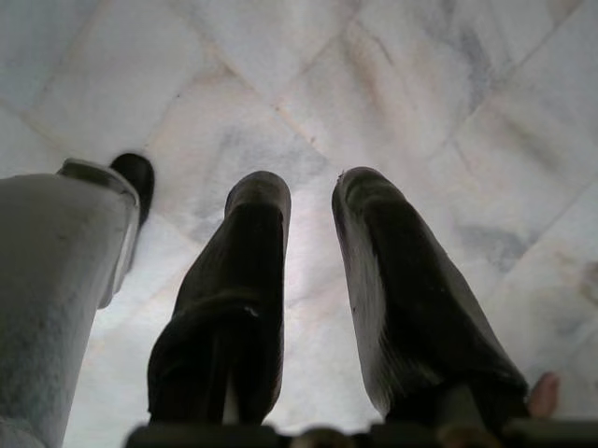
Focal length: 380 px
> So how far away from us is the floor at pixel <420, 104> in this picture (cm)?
~69 centimeters
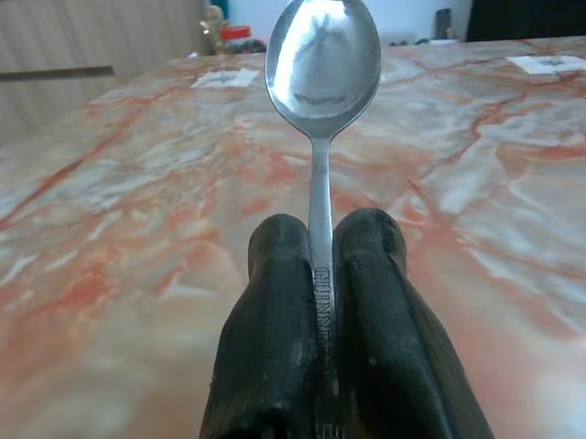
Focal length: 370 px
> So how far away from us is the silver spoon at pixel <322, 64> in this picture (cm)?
~13 centimeters
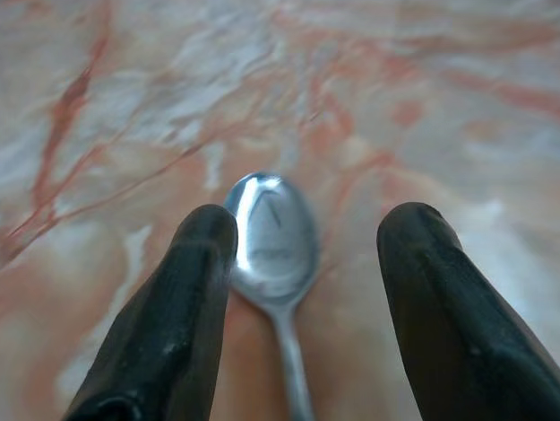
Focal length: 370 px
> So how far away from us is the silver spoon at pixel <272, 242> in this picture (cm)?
~14 centimeters
